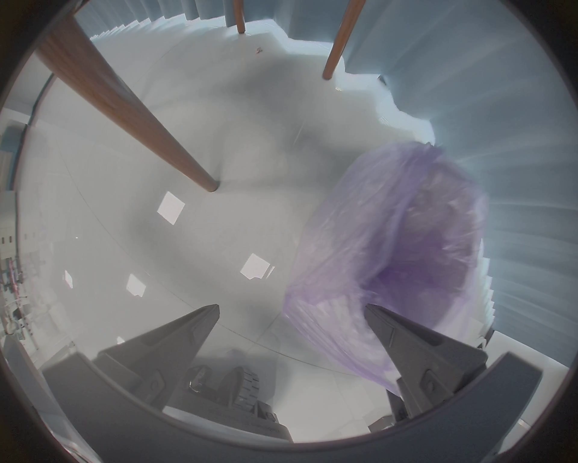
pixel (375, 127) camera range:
35 cm
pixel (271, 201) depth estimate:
34 cm
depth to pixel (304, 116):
32 cm
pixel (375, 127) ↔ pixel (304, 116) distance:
20 cm
